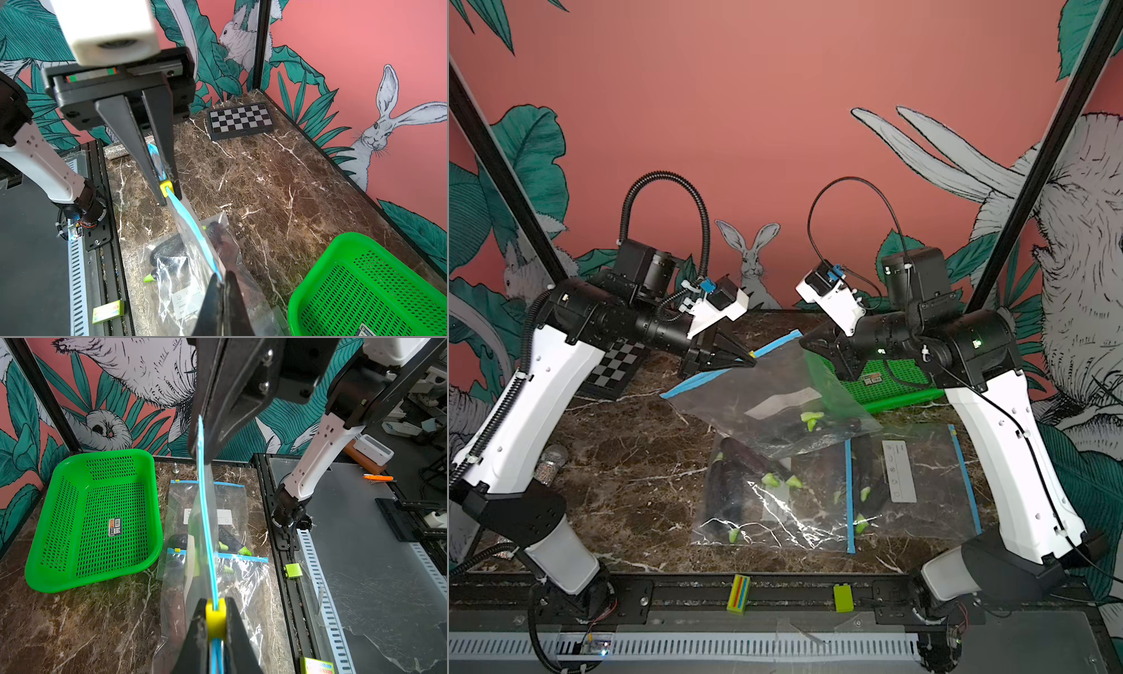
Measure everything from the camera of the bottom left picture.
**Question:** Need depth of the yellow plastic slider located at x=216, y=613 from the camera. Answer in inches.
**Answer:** It's 3.2 in away.

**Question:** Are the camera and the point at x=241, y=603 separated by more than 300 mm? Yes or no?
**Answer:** yes

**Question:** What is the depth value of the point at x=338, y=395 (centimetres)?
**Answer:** 31.6 cm.

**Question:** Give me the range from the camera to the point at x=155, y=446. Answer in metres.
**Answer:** Close to 0.758 m.

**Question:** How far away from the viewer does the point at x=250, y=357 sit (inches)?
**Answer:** I'd estimate 3.3 in.

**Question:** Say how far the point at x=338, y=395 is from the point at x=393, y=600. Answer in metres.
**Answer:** ~0.523 m

